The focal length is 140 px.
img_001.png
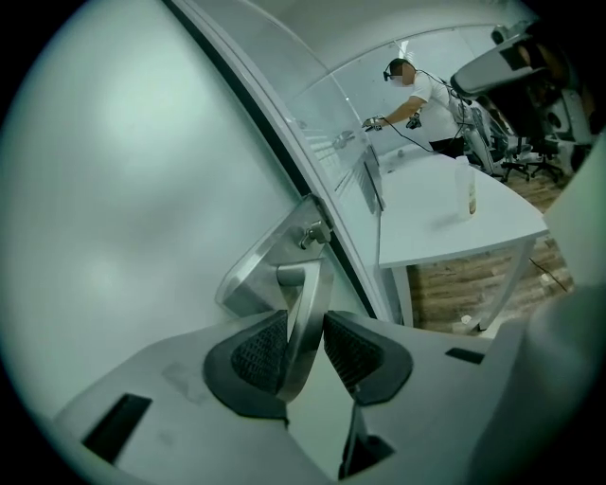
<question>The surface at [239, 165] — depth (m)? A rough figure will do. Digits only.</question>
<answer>0.15</answer>
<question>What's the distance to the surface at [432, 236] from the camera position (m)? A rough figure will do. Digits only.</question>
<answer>0.39</answer>
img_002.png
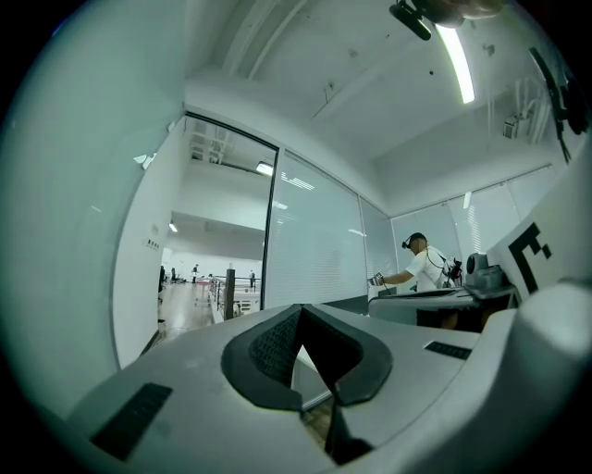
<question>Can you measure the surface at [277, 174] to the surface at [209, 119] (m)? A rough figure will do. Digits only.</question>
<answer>0.74</answer>
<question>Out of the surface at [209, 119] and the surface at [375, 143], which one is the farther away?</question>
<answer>surface at [375, 143]</answer>
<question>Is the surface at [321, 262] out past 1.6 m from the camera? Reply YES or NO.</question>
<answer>NO</answer>
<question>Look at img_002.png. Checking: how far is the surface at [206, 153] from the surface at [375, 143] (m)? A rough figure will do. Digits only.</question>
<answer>3.31</answer>
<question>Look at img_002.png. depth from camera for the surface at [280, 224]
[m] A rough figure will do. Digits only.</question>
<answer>1.03</answer>
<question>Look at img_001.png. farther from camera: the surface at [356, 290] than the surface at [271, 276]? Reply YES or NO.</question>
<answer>YES</answer>
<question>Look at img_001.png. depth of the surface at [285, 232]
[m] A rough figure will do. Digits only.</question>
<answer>0.15</answer>
